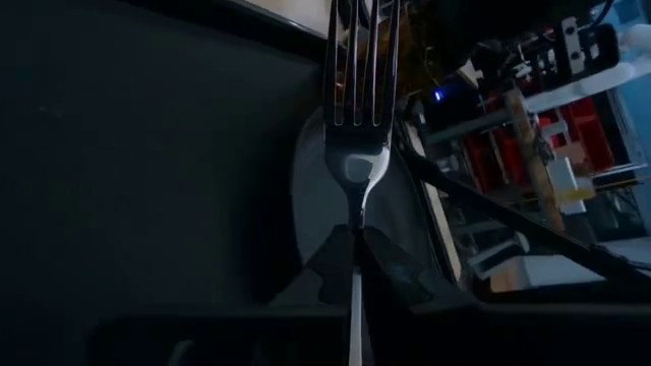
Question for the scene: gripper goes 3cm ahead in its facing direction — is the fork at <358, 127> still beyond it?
No.
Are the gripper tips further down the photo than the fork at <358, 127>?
Yes.
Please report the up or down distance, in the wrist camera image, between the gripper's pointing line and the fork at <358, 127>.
Looks like 3.6cm up.
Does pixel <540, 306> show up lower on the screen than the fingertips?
Yes.
